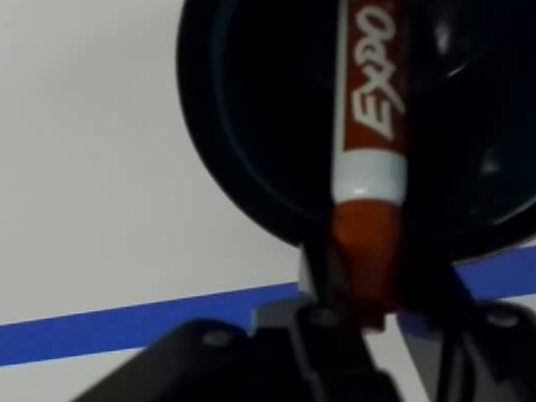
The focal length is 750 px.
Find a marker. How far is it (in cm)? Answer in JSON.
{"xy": [371, 5], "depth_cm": 17.0}
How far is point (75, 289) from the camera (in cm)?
32.2
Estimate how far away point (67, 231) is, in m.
0.30
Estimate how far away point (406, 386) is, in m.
0.34
